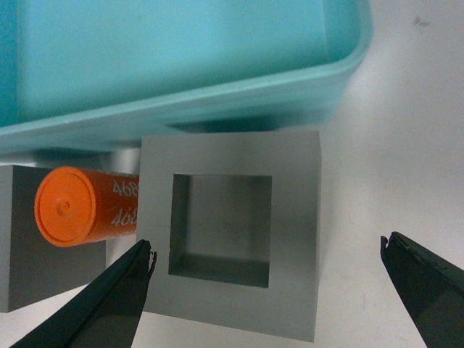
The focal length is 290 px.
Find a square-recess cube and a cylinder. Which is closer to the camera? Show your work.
Square-recess cube: at (297, 188), depth ≈ 12.8 cm
Cylinder: at (73, 206), depth ≈ 16.5 cm
Compare the depths: 12.8 < 16.5
Closer: square-recess cube
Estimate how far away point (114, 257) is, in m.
0.246
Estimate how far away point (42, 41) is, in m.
0.290
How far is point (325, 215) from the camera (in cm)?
20.1
